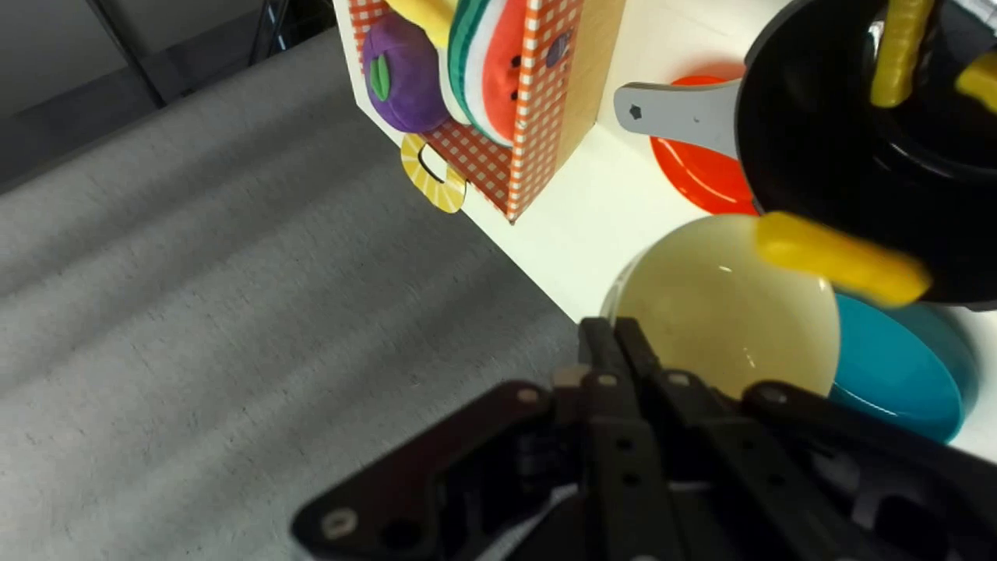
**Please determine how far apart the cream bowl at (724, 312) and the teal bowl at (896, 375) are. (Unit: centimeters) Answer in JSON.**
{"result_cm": 21.6}

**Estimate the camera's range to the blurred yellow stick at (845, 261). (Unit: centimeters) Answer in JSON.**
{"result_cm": 18.1}

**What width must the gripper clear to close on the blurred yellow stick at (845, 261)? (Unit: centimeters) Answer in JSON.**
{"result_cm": 1.7}

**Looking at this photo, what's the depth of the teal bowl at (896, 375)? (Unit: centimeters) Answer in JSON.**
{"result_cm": 33.1}

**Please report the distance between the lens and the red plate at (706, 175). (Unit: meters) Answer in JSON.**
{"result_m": 0.359}

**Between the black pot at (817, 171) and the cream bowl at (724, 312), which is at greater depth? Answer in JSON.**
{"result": "black pot"}

